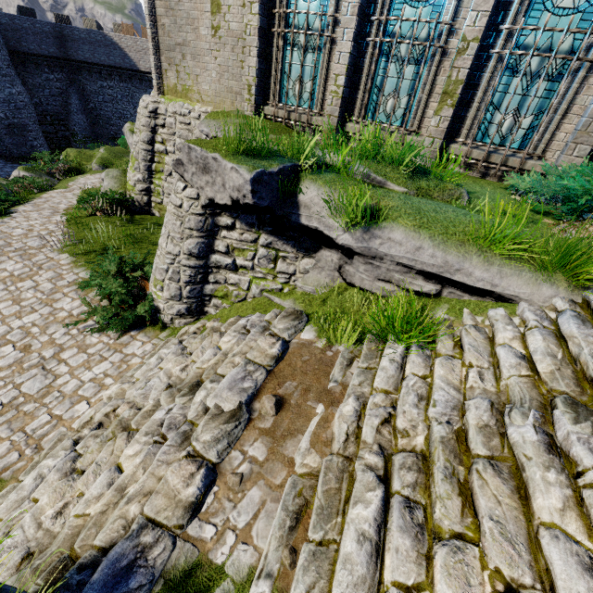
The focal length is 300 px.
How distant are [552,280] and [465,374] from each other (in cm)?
199

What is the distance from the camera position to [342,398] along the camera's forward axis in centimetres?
417

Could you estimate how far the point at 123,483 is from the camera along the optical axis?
11.4 ft

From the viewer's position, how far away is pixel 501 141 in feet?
24.7

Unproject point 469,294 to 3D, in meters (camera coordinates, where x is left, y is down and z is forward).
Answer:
(-2.81, -0.04, 4.82)

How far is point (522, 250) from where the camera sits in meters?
4.44

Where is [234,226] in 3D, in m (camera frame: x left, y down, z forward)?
(1.36, -1.55, 6.56)

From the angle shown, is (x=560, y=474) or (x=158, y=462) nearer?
(x=560, y=474)

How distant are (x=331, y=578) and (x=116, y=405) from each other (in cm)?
444

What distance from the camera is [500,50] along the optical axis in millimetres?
6648

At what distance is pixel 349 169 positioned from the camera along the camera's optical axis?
623 centimetres

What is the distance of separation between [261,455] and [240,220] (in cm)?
460

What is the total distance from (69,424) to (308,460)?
4479 mm

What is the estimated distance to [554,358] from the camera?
3.41 meters

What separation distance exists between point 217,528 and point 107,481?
170cm

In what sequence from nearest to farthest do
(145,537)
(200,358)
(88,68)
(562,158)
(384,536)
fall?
(384,536) → (145,537) → (200,358) → (562,158) → (88,68)

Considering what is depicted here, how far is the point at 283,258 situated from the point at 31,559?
566 centimetres

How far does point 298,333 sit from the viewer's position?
17.9 ft

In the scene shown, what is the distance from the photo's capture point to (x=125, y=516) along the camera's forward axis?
3059mm

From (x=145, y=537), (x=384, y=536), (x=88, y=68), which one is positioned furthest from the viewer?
(x=88, y=68)

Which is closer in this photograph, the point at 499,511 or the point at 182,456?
the point at 499,511

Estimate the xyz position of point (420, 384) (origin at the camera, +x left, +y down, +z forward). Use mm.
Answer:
(-1598, 1143, 3830)

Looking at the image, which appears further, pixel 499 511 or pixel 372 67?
pixel 372 67
